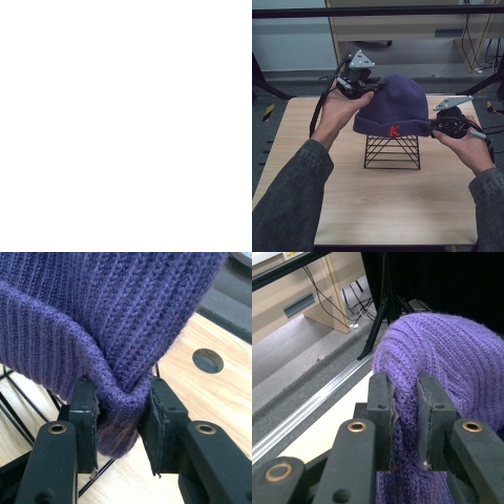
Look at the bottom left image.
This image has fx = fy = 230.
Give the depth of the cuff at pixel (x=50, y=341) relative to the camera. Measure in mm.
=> 109 mm.
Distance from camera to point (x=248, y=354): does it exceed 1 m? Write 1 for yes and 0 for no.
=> 0
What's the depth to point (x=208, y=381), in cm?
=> Approximately 35.4 cm.
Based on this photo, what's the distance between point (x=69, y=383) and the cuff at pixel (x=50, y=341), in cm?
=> 3.4 cm or so.
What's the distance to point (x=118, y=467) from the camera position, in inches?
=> About 10.5 in.
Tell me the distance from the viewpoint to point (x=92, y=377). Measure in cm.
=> Close to 9.3 cm.
